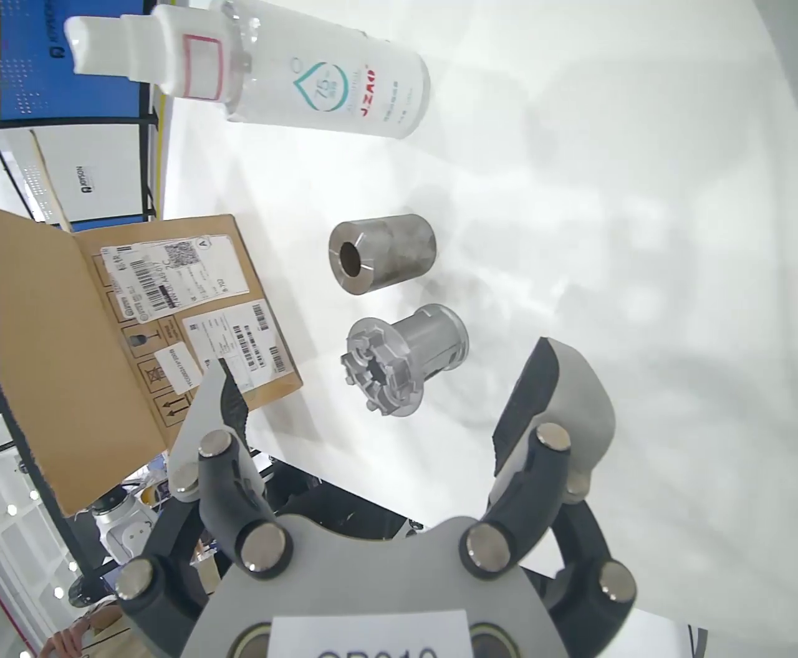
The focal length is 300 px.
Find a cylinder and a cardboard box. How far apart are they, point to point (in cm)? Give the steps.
Cylinder: at (372, 254), depth ≈ 14.5 cm
Cardboard box: at (95, 405), depth ≈ 25.0 cm
Gap across the image ≈ 26.6 cm
Depth gap = 25.0 - 14.5 = 10.5 cm
Distance = sqrt(gap across the image^2 + depth gap^2) = sqrt(26.6^2 + 10.5^2) = 28.6 cm
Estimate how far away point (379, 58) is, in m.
0.124
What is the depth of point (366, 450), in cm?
32.3
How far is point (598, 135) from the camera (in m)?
0.102
